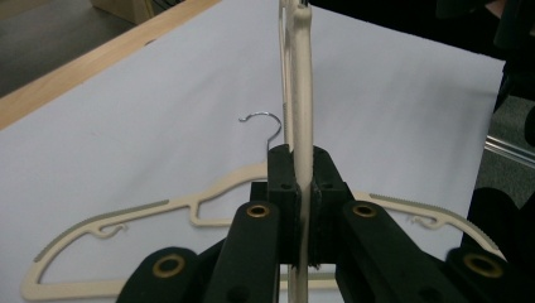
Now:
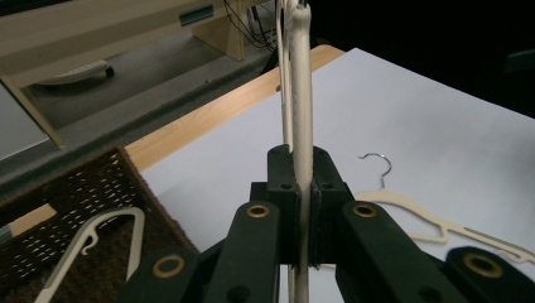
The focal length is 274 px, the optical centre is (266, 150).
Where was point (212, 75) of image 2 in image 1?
hidden
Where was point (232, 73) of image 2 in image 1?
hidden
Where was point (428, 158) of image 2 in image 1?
[329, 109]
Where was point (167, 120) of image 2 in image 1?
hidden
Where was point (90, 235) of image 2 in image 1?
out of view
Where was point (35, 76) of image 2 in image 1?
out of view
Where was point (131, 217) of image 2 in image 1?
out of view
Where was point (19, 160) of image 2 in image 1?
out of view
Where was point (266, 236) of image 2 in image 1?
on the gripper
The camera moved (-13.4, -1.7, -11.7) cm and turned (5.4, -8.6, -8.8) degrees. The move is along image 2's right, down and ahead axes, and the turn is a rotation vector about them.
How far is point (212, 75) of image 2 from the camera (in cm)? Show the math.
In image 1: hidden, so can't triangulate
Depth by eye: about 173.1 cm
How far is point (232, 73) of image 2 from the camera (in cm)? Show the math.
In image 1: hidden, so can't triangulate
Depth by eye: about 174.5 cm
